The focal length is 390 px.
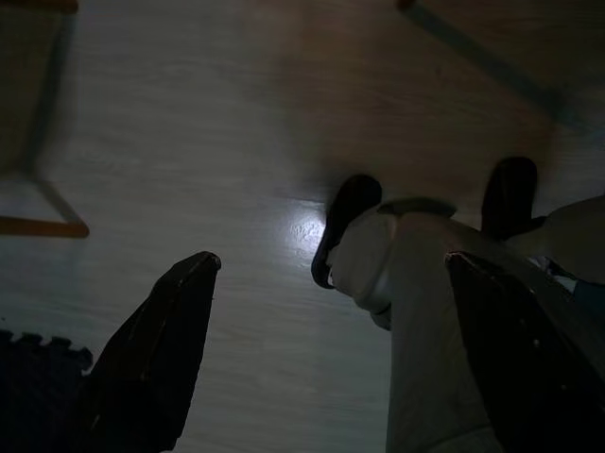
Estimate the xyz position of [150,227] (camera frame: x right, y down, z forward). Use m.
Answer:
(-0.258, 0.005, 0.645)

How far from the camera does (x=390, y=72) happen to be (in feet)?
1.872

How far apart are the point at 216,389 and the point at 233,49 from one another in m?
0.577

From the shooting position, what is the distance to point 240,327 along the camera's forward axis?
0.669 m

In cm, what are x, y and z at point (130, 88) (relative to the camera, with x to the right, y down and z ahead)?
(-27.4, -21.5, 60.5)

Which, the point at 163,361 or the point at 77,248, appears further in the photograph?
the point at 77,248

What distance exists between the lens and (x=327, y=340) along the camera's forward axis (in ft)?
2.181

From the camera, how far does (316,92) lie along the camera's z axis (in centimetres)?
58.5

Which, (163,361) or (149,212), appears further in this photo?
(149,212)

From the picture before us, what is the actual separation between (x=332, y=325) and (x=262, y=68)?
0.429m

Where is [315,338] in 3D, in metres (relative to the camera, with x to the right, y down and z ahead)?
(0.017, 0.195, 0.665)

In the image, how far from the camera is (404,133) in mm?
591

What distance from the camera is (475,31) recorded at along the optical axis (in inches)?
21.83

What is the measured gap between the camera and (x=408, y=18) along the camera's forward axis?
55.3 centimetres

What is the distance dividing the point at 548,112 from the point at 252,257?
50.9 cm

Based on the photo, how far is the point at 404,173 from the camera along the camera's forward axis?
0.604 m

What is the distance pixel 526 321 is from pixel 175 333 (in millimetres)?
70

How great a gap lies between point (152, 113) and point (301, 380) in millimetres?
515

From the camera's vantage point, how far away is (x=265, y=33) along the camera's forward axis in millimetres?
570
